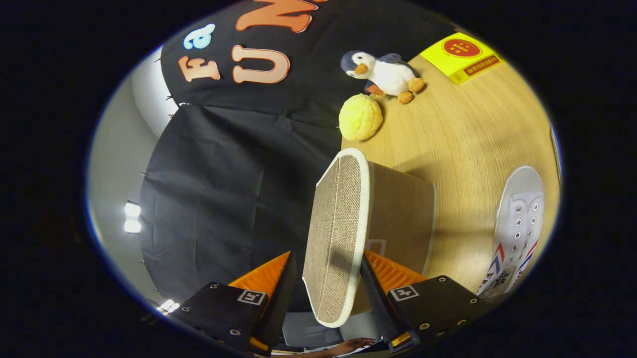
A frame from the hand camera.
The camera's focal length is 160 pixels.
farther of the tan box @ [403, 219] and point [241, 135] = Point [241, 135].
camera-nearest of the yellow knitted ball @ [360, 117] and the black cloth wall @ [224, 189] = The yellow knitted ball.
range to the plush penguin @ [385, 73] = 30 centimeters.
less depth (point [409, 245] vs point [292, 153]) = Point [409, 245].
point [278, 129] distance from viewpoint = 99 centimeters.
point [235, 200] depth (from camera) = 86 centimeters.
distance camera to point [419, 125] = 32 centimeters.
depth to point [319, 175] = 108 centimeters.
